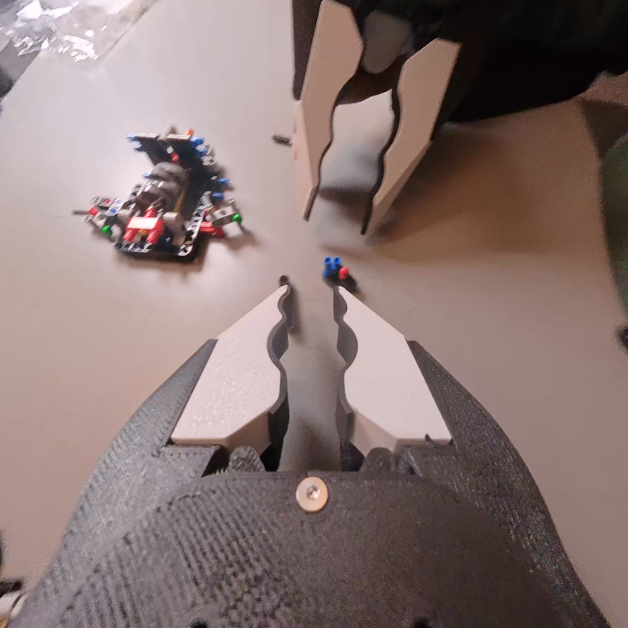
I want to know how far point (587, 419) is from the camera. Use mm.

149mm

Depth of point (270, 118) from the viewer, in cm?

25.0cm

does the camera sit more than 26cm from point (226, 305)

no

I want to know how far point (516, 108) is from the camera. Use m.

0.240m

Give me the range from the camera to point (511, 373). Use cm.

16.0cm

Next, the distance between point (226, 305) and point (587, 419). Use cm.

22.7cm

